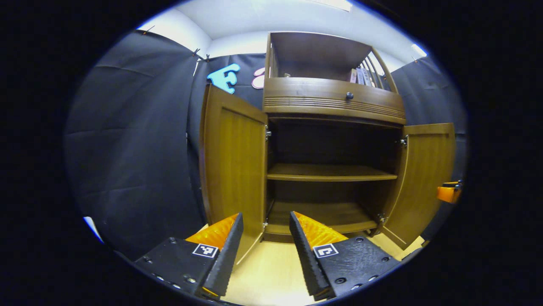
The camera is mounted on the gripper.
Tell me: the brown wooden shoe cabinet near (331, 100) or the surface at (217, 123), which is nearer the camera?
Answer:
The surface at (217, 123)
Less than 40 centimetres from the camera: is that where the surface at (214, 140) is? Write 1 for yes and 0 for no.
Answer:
1
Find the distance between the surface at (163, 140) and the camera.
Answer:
About 60.4 centimetres
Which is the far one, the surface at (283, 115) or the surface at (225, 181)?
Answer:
The surface at (283, 115)
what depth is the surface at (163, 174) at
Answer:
About 59.6 centimetres
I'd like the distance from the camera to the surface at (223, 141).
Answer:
About 22.0 centimetres
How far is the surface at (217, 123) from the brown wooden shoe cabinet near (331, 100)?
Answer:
About 34.2 centimetres
